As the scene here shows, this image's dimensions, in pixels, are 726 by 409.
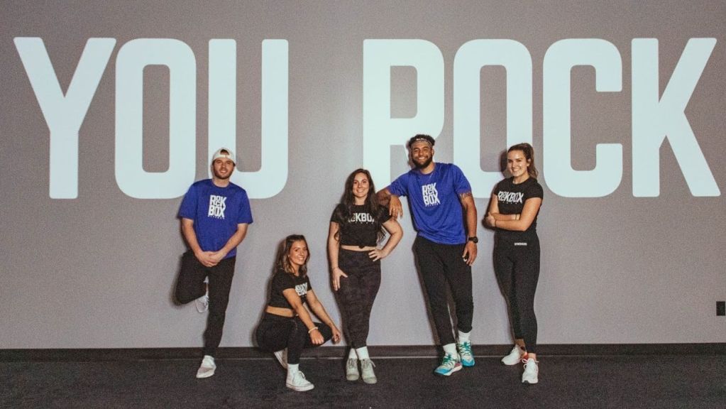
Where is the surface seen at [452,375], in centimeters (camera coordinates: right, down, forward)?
(59, 113, 328)

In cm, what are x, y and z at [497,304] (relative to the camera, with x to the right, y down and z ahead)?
(101, 75, 373)

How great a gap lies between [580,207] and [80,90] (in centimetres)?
385

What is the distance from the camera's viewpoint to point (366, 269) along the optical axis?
3.32 m

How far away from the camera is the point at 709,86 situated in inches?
147

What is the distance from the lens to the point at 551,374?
3.29 metres

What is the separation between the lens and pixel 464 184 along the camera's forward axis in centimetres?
343

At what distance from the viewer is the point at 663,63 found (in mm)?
3762

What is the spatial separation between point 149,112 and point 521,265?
2.89 m

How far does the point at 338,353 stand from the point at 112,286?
175cm

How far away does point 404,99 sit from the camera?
374 centimetres

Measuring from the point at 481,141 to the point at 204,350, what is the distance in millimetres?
2518

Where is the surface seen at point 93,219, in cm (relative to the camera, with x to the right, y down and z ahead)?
(-201, 11, 369)

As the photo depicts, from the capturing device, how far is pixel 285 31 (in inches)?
147

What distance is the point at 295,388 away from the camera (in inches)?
117

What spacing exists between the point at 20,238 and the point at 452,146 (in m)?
3.29

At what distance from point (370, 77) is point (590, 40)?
170 centimetres

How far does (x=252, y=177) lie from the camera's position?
12.2 ft
